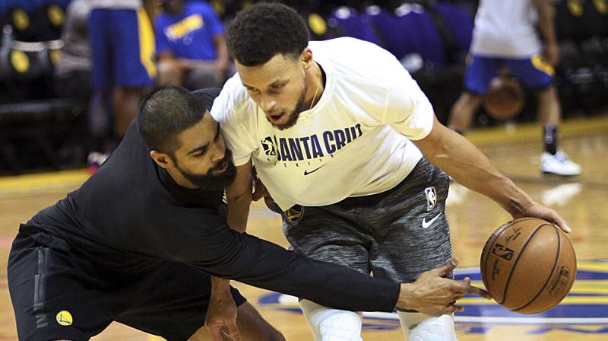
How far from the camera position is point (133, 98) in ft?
53.0

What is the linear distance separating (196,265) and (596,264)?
3503 millimetres

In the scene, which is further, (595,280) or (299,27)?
(595,280)

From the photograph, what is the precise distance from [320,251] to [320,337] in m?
0.38

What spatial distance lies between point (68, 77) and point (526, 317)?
10.6 metres

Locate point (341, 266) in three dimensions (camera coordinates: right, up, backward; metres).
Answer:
(0.11, -0.29, -5.95)

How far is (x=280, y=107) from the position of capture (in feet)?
18.2

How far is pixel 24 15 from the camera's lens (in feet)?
60.6

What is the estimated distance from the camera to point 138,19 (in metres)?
15.9

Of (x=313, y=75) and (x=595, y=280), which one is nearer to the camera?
(x=313, y=75)

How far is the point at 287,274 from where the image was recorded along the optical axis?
5.83m

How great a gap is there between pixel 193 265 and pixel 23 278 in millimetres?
552

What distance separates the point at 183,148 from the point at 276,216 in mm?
6910

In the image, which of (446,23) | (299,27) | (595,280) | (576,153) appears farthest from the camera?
(446,23)

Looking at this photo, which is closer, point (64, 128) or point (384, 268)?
point (384, 268)

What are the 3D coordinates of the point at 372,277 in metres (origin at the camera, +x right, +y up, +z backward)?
(0.20, -0.32, -5.95)

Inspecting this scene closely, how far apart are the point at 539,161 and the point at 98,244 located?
1056 centimetres

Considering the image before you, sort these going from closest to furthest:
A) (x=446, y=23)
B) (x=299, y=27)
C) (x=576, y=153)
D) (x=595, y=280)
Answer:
(x=299, y=27) → (x=595, y=280) → (x=576, y=153) → (x=446, y=23)

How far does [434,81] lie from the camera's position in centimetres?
2045

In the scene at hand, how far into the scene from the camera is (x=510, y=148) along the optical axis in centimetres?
1858

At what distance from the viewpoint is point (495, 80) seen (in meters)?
15.8

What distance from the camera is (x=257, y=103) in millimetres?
5586

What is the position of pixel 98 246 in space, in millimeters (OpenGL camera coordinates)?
(-646, -240, -6227)
